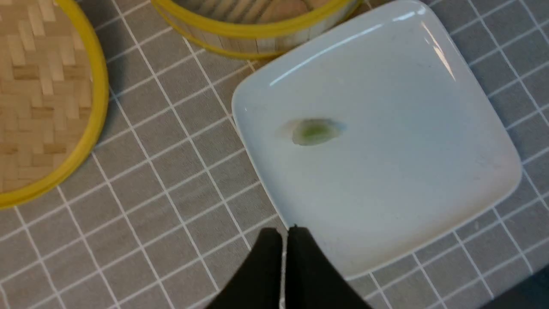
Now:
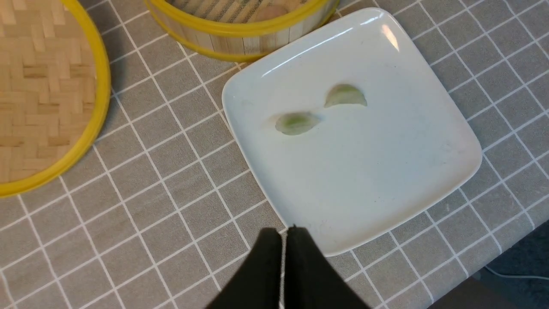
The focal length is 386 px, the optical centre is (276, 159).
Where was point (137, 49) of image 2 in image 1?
[138, 44]
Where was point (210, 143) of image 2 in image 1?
[218, 151]
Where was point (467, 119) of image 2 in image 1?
[507, 127]
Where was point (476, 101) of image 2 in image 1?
[519, 106]
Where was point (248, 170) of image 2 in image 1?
[259, 181]
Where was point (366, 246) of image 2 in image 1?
[386, 268]
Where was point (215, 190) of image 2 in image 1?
[223, 203]
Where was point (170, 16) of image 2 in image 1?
[172, 11]
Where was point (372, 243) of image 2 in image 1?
[393, 265]
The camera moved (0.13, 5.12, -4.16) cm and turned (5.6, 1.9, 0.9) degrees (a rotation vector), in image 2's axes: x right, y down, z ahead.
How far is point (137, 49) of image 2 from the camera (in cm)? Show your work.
Match in image 1: (138, 44)
Lens distortion: small
Corrected for the turn = (138, 44) rotated by (-5.6, -1.9, -0.9) degrees = (125, 85)
Parallax in y = 85 - 49 = 36 px
Pixels from centre = 85 - 159 = -74 px
Depth = (focal length * move down - pixels from centre * move ahead) / parallax = (386 * 5.12 - (-74) * (-4.16)) / 36 = (1976.32 - 307.84) / 36 = 1668.48 / 36 = 46.3 cm
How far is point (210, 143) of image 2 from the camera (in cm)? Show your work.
Match in image 1: (218, 151)
Lens distortion: small
Corrected for the turn = (218, 151) rotated by (-5.6, -1.9, -0.9) degrees = (205, 190)
Parallax in y = 190 - 143 = 47 px
Pixels from centre = 190 - 159 = 31 px
Depth = (focal length * move down - pixels from centre * move ahead) / parallax = (386 * 5.12 - 31 * (-4.16)) / 47 = (1976.32 - (-128.96)) / 47 = 2105.28 / 47 = 44.8 cm
